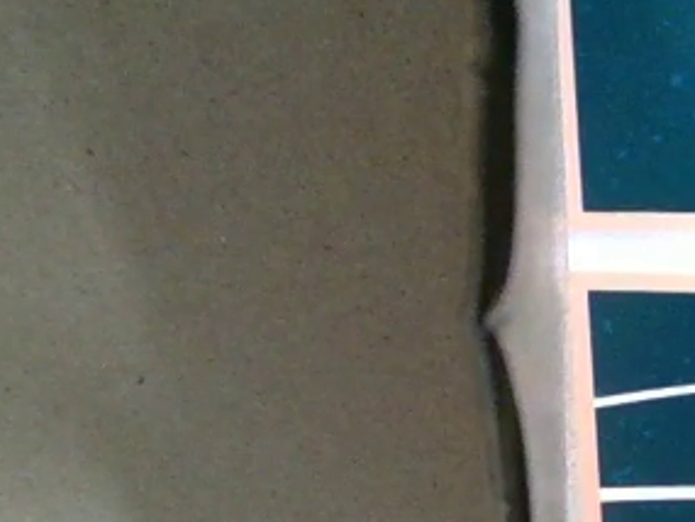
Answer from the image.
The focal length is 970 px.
(1) Relative to point (608, 89), how far back does point (593, 308) sit?
Solution: Relative to the camera, point (593, 308) is deeper than point (608, 89) by 0.062 m.
(2) Let me know whether point (625, 379) is farther from the camera than 0.7 m. (Y/N)
Solution: N
(3) Find the distance between point (666, 371) and the camera.
Solution: The image puts point (666, 371) at a depth of 0.458 m.
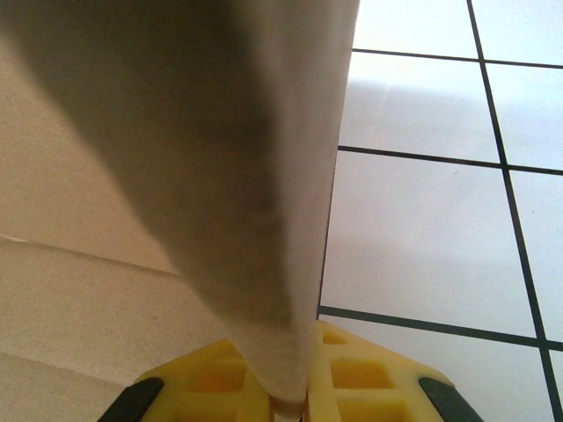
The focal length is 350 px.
(4) Let me know whether point (36, 232) is farther from the camera than 0.07 m. (Y/N)
Solution: Y
(5) Find the distance between point (120, 362) and the camera.
Solution: The image puts point (120, 362) at a depth of 0.151 m.
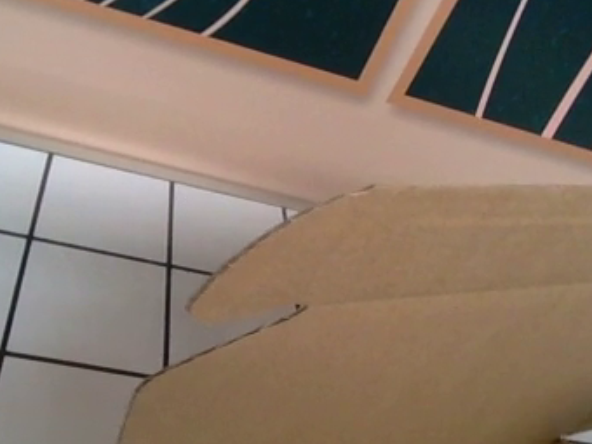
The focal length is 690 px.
(6) Let me know whether point (269, 14) is farther from the camera than 1 m. (Y/N)
Solution: N
(7) Find the distance between point (227, 110) and the camera.
Solution: The image puts point (227, 110) at a depth of 0.579 m.
